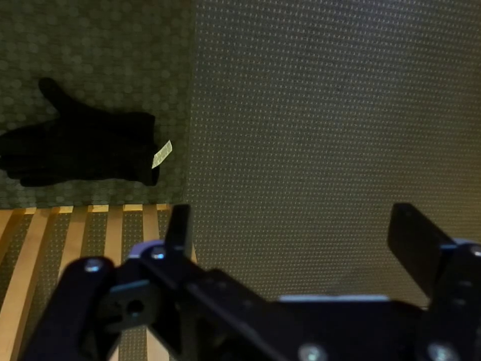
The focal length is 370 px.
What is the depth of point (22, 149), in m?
0.539
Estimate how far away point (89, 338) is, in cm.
8.2
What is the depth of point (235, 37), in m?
1.256
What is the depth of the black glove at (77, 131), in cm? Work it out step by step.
Physical size ~ 22.2 cm
Edge pixels: (6, 132), (152, 131)
Size in the image = sqrt((152 - 6)**2 + (132 - 131)**2) = 146 px
Distance from the camera = focal length * physical size / size in the image = 370 * 22.2 / 146 = 56.3 cm
